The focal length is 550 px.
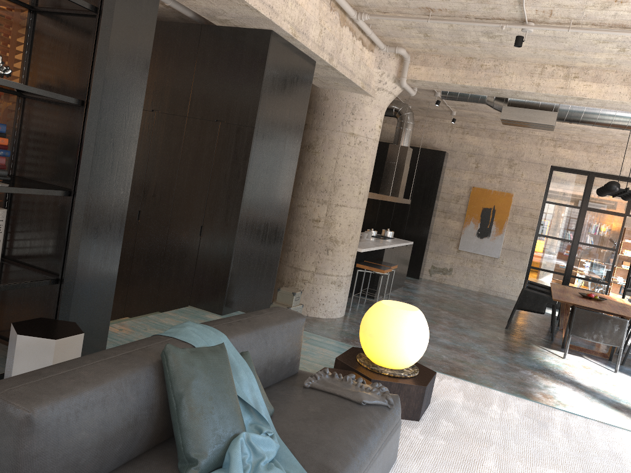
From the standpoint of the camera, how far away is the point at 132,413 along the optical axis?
5.49ft

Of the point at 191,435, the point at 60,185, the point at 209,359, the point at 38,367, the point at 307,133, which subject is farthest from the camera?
the point at 307,133

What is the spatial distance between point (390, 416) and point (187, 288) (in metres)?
2.97

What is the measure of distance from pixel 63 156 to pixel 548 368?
6291 millimetres

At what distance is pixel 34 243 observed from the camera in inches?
131

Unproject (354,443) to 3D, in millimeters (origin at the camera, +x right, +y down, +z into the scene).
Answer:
(154, 829, 2191)

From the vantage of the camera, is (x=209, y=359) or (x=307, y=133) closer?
(x=209, y=359)

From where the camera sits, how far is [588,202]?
1196cm

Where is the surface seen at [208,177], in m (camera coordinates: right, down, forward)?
(-0.98, -0.54, 5.00)

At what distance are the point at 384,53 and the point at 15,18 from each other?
4656mm

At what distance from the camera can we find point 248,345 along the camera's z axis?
234 cm

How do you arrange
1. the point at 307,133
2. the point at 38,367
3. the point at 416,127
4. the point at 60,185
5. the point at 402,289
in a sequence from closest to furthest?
1. the point at 38,367
2. the point at 60,185
3. the point at 307,133
4. the point at 402,289
5. the point at 416,127

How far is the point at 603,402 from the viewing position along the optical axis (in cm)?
607

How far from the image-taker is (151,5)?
10.8 feet

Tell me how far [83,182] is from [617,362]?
729cm

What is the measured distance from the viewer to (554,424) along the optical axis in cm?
384

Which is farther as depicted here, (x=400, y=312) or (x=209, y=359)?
(x=400, y=312)

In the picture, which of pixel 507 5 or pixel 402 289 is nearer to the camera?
pixel 507 5

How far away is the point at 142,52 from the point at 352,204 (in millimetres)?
4381

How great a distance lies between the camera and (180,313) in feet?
15.7

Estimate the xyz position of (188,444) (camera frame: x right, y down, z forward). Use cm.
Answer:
(-40, 65, 171)

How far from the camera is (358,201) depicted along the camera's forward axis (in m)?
7.43

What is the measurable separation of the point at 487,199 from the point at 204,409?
1166cm
